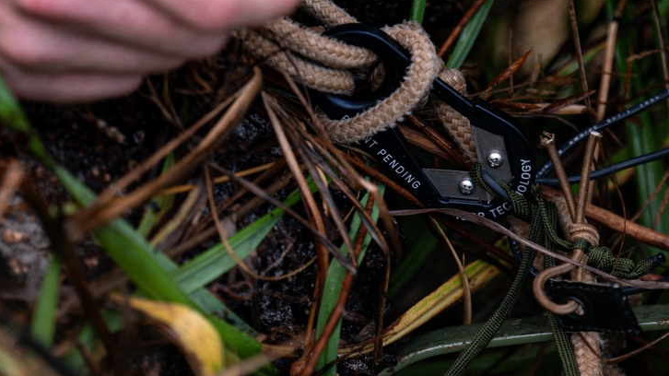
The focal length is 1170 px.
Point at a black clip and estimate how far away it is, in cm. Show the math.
Position in the image: (407, 167)
Edges: (327, 33), (523, 194)
Size in pixels = √((523 - 327)² + (194 - 33)²) = 254 px
Real size ≈ 6.8 cm
Depth = focal length × real size / size in pixels = 1170 × 6.8 / 254 = 31.3 cm
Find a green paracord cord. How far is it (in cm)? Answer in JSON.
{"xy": [564, 351], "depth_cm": 31.1}
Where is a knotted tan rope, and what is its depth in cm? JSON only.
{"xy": [586, 357], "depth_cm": 31.8}
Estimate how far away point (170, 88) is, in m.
0.292
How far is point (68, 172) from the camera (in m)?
0.277
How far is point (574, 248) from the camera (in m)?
0.313
